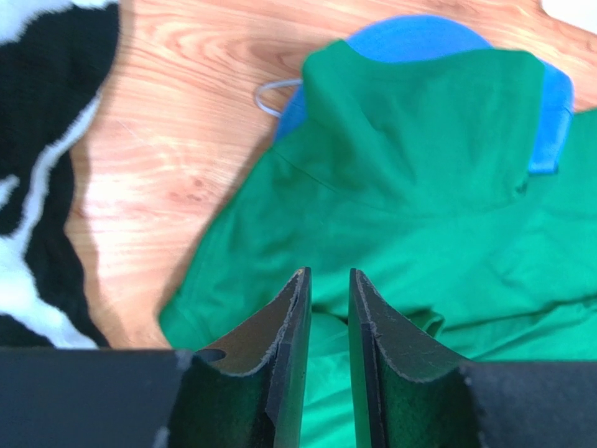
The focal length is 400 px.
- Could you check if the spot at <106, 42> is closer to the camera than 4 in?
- no
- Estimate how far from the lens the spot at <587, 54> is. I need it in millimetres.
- 398 mm
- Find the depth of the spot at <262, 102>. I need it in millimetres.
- 302 mm
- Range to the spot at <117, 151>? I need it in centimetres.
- 27.7 cm
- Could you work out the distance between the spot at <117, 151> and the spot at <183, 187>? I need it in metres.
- 0.047 m
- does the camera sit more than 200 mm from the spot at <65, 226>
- yes
